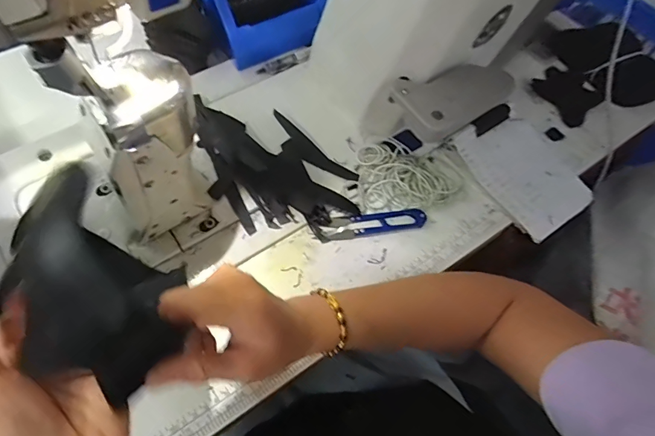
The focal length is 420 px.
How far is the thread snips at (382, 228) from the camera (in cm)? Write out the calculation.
Endpoints: (312, 231), (427, 218)
Real size: about 12.2 cm
Size in the image = sqrt((427 - 312)^2 + (231 - 218)^2) = 116 px
Distance from the camera = focal length * real size / size in the image = 420 * 12.2 / 116 = 44.2 cm
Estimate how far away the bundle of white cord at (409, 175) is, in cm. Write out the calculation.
Endpoints: (356, 184), (461, 184)
Real size: about 11.6 cm
Size in the image = 461 - 356 = 105 px
Distance from the camera = focal length * real size / size in the image = 420 * 11.6 / 105 = 46.4 cm
